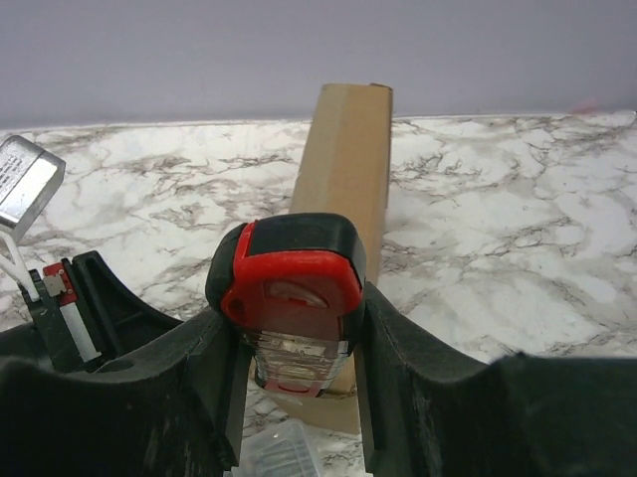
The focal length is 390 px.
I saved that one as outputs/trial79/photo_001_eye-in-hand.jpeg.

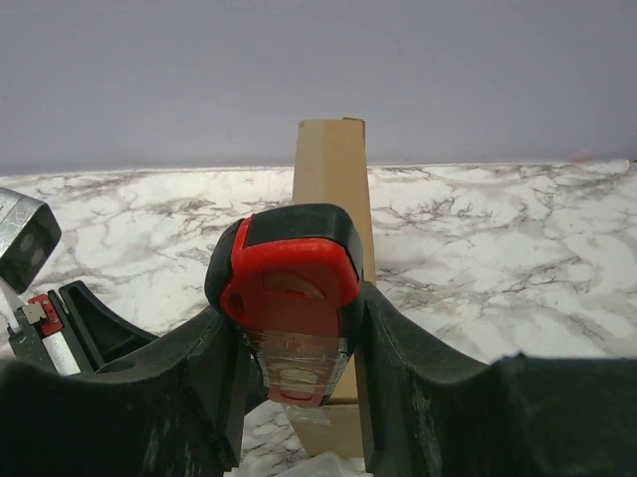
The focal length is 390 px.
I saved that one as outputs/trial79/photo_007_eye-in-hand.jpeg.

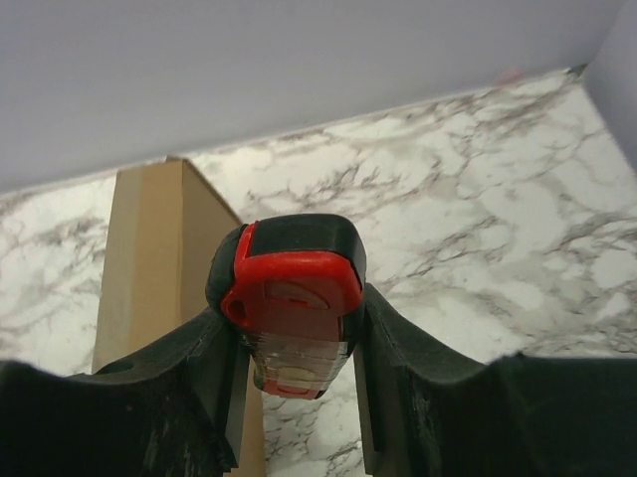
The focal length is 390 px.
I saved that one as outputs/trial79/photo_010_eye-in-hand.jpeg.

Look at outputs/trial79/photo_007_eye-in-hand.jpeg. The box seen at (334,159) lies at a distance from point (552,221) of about 38 cm.
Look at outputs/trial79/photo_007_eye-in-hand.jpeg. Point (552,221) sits 55 cm from the camera.
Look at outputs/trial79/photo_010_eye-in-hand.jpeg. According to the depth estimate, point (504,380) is 3 cm from the camera.
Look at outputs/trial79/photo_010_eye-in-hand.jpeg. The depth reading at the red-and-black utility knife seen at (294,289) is 8 cm.
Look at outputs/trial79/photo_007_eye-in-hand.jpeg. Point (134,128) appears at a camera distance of 59 cm.
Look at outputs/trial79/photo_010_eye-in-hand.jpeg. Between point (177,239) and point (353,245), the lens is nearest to point (353,245).
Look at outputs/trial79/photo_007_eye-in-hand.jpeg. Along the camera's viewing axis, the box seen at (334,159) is 34 cm out.
